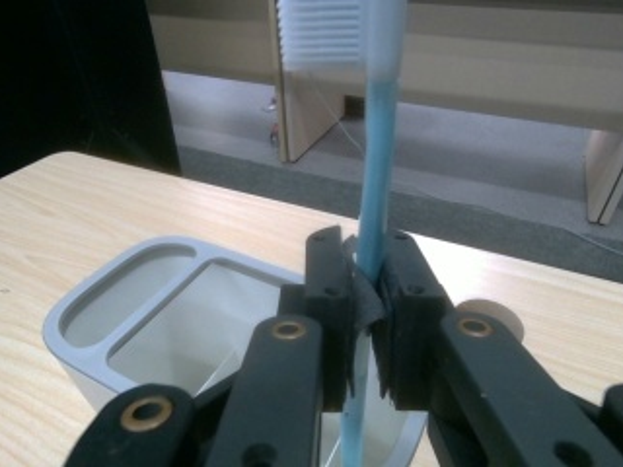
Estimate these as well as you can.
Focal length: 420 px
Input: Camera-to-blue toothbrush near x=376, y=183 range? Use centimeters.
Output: 8.4 centimeters
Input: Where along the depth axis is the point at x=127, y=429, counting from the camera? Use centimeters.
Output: 5.2 centimeters
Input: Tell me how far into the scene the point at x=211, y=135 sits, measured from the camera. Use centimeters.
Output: 198.4 centimeters
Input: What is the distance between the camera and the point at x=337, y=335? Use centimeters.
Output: 7.7 centimeters
